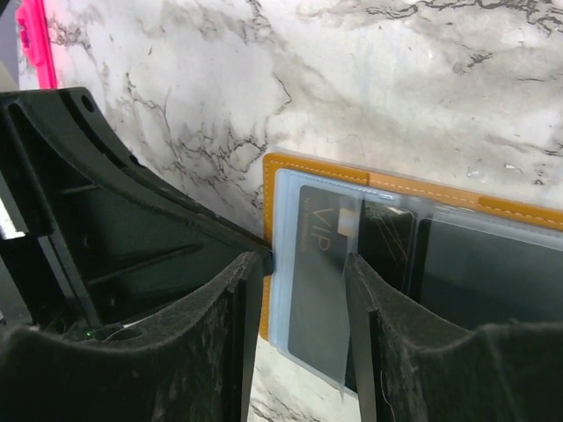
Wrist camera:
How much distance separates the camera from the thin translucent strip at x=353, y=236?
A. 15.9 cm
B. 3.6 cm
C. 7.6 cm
A.

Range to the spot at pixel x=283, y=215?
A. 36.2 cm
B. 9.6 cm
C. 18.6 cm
C.

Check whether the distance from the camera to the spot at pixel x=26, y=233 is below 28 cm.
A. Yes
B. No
A.

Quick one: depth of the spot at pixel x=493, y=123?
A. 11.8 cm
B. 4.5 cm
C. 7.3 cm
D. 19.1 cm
A.

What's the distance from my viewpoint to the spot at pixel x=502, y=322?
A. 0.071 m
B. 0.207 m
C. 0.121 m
C.

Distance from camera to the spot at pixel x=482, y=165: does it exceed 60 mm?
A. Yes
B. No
A.

